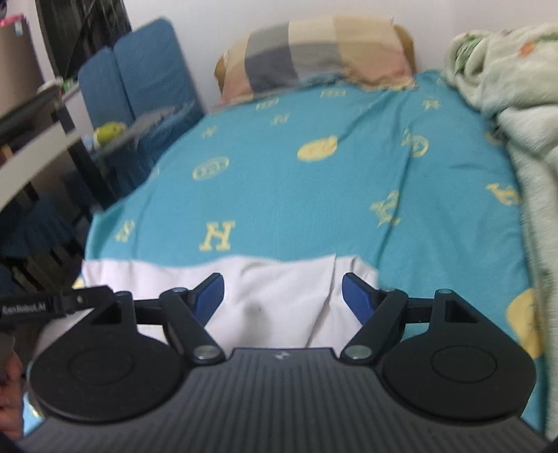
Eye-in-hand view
Q1. How far away from the viewer does the spot at pixel (164, 108) sit? Roughly is fine.
A1. 1118 mm

Q2. Not the pixel distance, the real one: how far is the spot at pixel (277, 315) from the spot at pixel (379, 31)? Roughly is fine.
A2. 1016 mm

Q3. I need to know: is the spot at pixel (394, 201) over 100 mm from the camera?
A3. yep

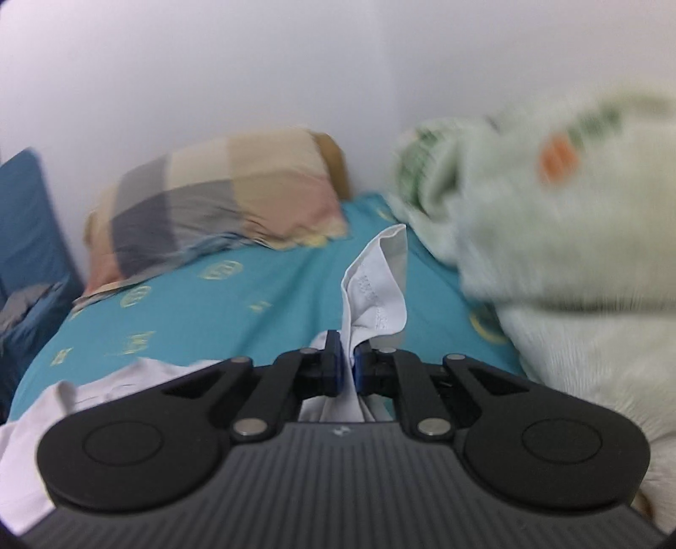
Q4. How far away from the viewer does the spot at pixel (601, 288) sit? Roughly is fine.
A4. 121 mm

Q5. Not the pixel distance, the real one: how far is the spot at pixel (560, 206) from the spot at pixel (452, 114)? Roughly is fine.
A5. 729 mm

Q6. I need to know: is the spot at pixel (489, 404) over 100 mm from the camera?
A6. nope

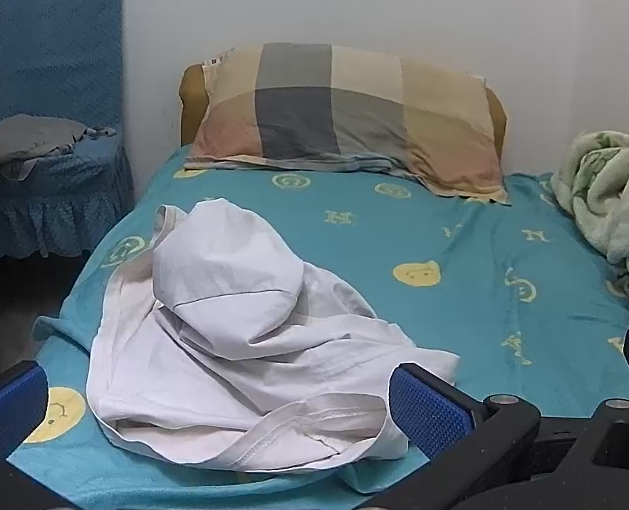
Q7. How far away from the viewer does the spot at pixel (4, 345) sit? Roughly is fine.
A7. 1087 mm

Q8. Not the pixel distance, the real one: how far is the spot at pixel (151, 471) from the spot at pixel (335, 376)? Roughly is fine.
A8. 152 mm

Q9. I need to know: is the spot at pixel (335, 376) over 300 mm from the camera?
A9. yep

